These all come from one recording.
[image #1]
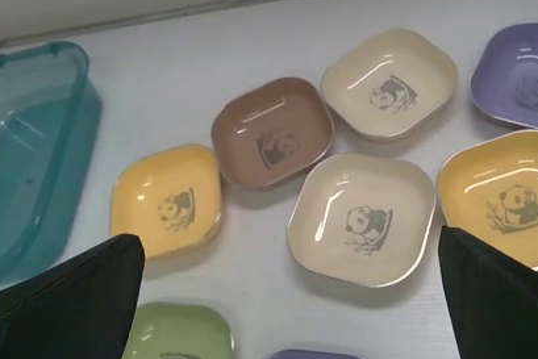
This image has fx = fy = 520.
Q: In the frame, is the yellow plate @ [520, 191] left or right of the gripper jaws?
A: right
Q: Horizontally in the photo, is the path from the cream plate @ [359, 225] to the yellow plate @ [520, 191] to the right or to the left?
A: right
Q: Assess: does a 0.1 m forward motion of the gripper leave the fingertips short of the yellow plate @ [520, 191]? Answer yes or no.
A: Yes.
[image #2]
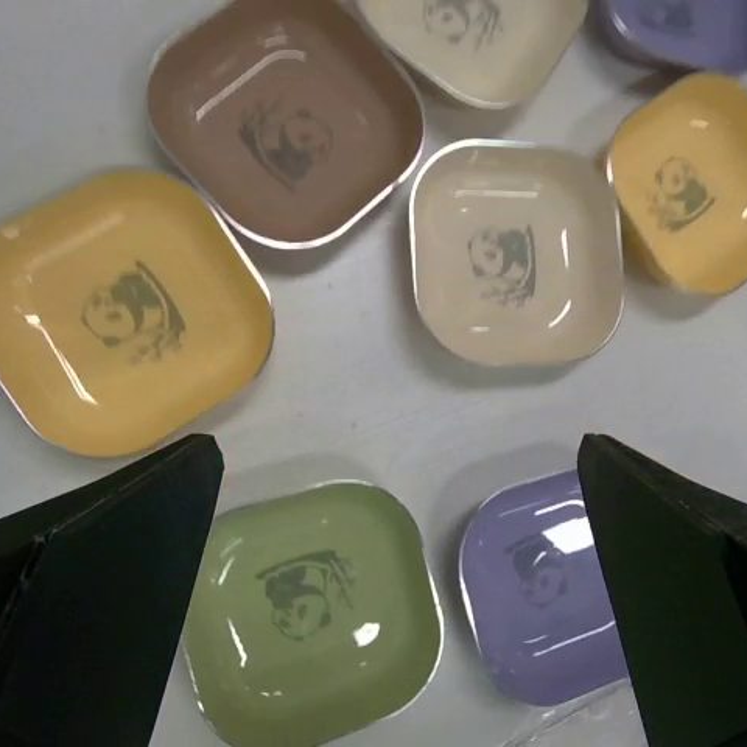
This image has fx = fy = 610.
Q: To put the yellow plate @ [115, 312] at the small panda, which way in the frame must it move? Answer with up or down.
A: up
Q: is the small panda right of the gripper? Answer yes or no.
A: No.
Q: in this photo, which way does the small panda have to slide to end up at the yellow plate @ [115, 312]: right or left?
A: left
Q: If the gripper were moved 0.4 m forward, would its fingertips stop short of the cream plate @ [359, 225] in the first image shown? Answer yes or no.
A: No.
